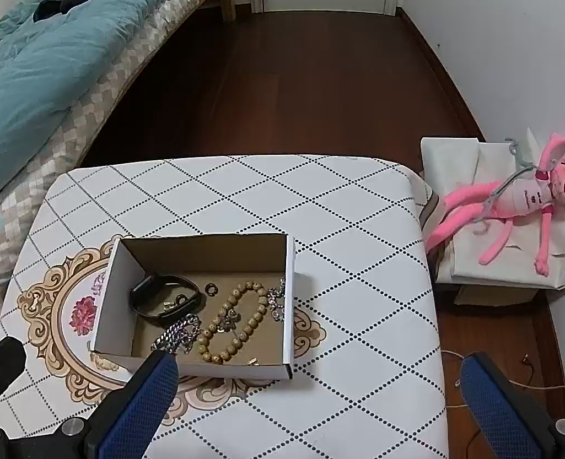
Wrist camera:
From where this photo was taken, how far away is pixel 120,305 (cm)? No need to be exact.
It's 31 cm away.
Can you tell how far pixel 485,106 is from the camera (cm)? No need to be exact.
It's 96 cm away.
How far away from the viewer does pixel 376,36 sit (cm)? No need to be exact.
164 cm or so.
camera to pixel 399,1 distance pls
(in cm) No need to be exact.
Looks like 174 cm.
How far away does pixel 278,230 sit from the point where this was shot (cm)? No need to be exact.
It's roughly 39 cm from the lens.
How far into the scene is pixel 175,78, counting from the camera (cm)? No need to be exact.
Around 144 cm.
